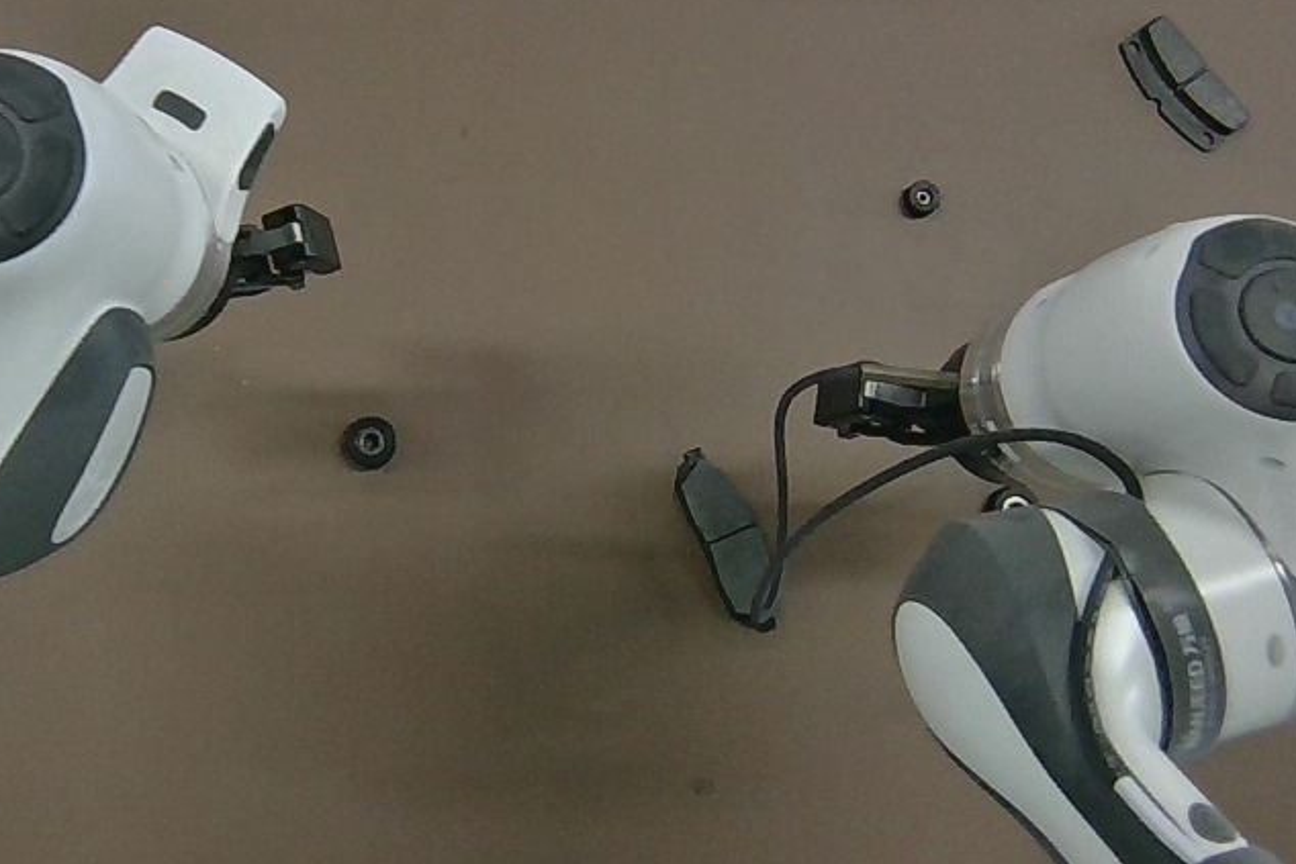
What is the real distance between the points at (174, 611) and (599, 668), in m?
0.26
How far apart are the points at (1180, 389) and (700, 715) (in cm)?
44.7
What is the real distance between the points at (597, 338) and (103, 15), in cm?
38.5
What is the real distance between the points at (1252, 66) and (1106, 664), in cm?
62.0
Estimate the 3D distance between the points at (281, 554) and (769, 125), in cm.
41.4
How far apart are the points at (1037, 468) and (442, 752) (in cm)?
40.7
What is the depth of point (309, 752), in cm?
85.1
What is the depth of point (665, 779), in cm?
85.0
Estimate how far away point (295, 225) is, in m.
0.67
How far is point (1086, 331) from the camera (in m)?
0.51
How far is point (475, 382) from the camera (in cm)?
88.6
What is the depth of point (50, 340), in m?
0.46
